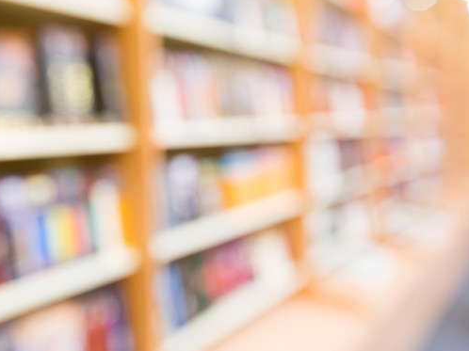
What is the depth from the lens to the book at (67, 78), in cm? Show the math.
Edges: (61, 26), (74, 121)
Physical size across the line of sight ≈ 23.8 cm
Size in pixels = √((74 - 61)² + (121 - 26)²) = 96 px
Focal length ≈ 490 px
Distance = focal length · physical size / size in pixels = 490 · 23.8 / 96 = 121.5 cm
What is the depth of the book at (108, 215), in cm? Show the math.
Edges: (102, 171), (111, 248)
Physical size across the line of sight ≈ 20.4 cm
Size in pixels = √((111 - 102)² + (248 - 171)²) = 78 px
Distance = focal length · physical size / size in pixels = 490 · 20.4 / 78 = 128.2 cm
